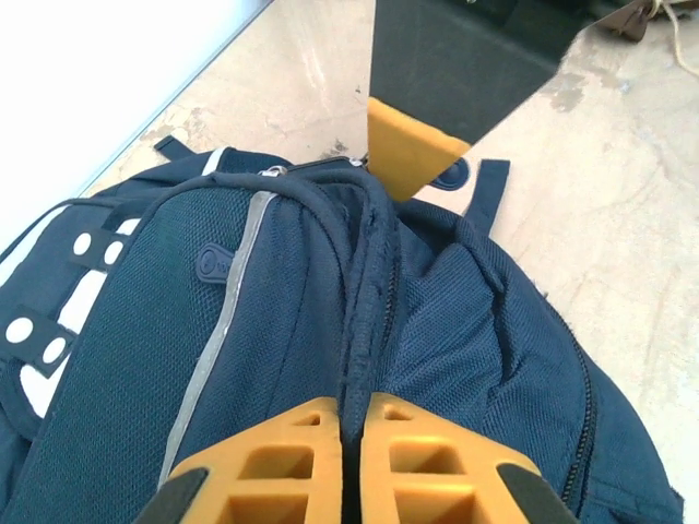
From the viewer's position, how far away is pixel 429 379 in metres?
0.115

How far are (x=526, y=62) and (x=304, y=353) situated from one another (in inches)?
4.37

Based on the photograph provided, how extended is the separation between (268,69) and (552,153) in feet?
1.223

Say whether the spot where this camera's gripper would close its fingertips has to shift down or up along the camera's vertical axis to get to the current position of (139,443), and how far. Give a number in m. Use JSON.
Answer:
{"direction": "down", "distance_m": 0.033}

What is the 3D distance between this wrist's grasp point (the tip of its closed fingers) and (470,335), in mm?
52

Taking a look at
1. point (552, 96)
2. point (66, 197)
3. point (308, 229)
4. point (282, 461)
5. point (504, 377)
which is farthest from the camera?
point (66, 197)

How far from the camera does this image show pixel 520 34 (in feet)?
0.389

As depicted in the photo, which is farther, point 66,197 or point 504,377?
point 66,197

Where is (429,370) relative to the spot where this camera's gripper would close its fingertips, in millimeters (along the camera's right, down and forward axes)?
(22, -4, 23)

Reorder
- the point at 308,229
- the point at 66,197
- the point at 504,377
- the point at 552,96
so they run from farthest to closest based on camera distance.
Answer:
the point at 66,197
the point at 552,96
the point at 308,229
the point at 504,377

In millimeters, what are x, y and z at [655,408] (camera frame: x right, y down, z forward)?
(175, 84, 236)

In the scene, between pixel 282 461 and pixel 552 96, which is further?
pixel 552 96

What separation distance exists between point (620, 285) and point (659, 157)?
0.129 meters

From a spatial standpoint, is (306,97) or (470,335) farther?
(306,97)

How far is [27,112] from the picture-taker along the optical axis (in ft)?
1.575

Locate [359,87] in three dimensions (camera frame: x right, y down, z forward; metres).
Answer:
(0.017, -0.195, 0.482)

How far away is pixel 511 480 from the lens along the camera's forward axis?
0.058m

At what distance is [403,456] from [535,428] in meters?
0.068

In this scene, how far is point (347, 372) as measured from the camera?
8.2cm

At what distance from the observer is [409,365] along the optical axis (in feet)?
0.377

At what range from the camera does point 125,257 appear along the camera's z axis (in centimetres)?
19.0

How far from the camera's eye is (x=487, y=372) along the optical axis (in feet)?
0.407

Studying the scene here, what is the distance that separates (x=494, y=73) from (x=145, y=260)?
6.06 inches

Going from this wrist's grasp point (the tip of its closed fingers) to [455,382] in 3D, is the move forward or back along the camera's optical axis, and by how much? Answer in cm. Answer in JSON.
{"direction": "forward", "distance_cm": 2.5}

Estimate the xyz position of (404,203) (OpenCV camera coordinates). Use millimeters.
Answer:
(24, -22, 172)

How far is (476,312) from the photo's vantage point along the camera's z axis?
13.3cm

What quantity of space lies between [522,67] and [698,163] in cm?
30.0
